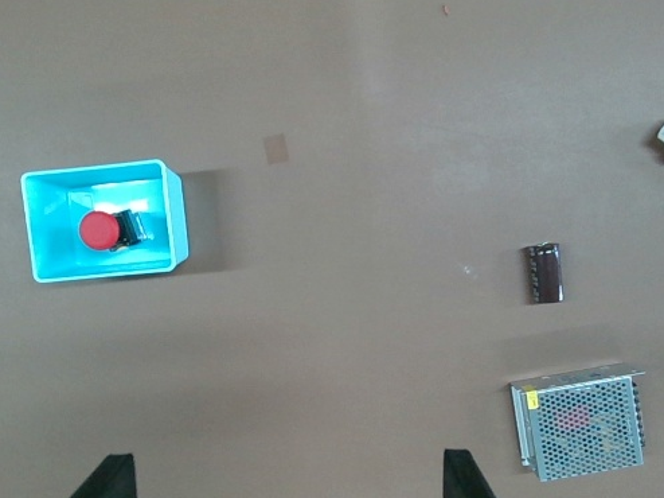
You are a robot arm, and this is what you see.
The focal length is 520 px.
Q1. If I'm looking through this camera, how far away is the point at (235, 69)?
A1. About 56.7 centimeters

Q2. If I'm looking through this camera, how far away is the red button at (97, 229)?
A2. About 49.9 centimeters

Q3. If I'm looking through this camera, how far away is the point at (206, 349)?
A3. About 58.1 centimeters

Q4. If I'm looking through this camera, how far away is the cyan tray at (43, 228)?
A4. About 53.0 centimeters

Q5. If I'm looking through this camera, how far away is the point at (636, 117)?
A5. About 55.9 centimeters

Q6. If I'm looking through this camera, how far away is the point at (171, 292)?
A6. About 58.0 centimeters

